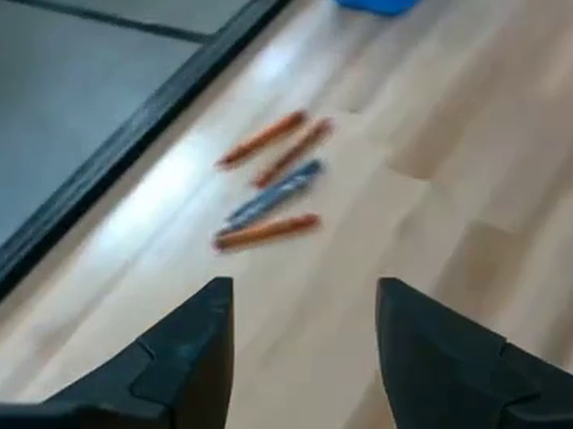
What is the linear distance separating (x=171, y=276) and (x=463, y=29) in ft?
1.162

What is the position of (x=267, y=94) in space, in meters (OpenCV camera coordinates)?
(-0.020, -0.121, 0.523)

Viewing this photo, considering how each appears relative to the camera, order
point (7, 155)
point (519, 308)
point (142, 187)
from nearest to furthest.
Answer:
point (519, 308) → point (142, 187) → point (7, 155)

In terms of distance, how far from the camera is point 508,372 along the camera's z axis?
6.7cm

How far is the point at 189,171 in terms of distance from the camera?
0.488 m

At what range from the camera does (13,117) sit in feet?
7.981

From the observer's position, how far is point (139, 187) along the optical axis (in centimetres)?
49.4

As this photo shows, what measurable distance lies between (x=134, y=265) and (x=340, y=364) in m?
0.200

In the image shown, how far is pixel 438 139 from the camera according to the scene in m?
0.423

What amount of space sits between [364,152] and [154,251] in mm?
197

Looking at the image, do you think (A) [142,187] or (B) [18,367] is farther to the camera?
(A) [142,187]

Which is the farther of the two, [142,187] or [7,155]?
[7,155]

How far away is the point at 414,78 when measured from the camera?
475 millimetres

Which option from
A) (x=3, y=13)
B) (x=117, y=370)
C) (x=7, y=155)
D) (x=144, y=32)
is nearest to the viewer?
(x=117, y=370)

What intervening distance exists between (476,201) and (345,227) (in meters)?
0.096

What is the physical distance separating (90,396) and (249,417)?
0.292 meters

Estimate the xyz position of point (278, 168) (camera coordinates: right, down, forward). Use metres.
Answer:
(-0.008, -0.040, 0.451)

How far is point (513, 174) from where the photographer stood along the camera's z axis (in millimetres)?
382

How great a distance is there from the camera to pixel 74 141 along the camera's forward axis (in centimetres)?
215.0

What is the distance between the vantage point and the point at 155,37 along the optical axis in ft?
8.072

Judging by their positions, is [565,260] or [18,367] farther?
[18,367]

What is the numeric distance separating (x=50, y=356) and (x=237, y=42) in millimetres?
378

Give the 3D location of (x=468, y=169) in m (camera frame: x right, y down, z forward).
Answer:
(0.137, -0.034, 0.396)
